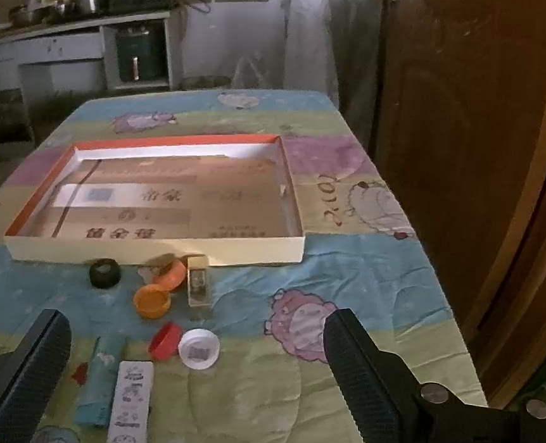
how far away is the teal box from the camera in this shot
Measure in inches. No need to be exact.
approx. 9 in

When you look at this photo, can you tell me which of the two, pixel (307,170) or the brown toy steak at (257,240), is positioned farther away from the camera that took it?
I don't see a brown toy steak.

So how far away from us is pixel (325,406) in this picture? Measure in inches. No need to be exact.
approx. 10 in

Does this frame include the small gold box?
yes

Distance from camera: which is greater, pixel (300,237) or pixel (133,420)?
pixel (300,237)

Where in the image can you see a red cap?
(165,340)

